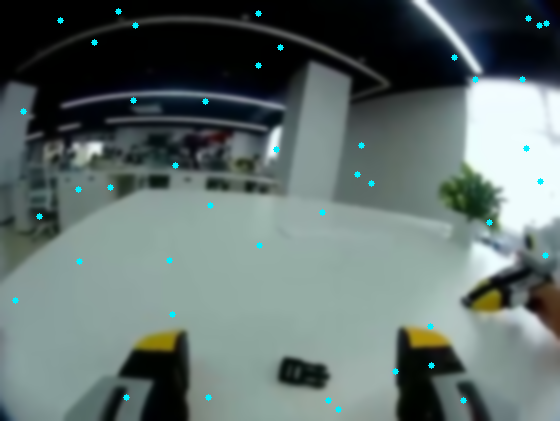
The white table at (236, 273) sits 0.8 feet from the camera.
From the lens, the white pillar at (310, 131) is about 8.7 feet away.
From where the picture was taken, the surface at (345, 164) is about 12.6 feet away.
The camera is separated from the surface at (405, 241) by 1.6 feet.
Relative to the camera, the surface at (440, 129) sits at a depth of 6.7 feet.
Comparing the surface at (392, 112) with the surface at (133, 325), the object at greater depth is the surface at (392, 112).
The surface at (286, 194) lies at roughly 9.0 feet from the camera.
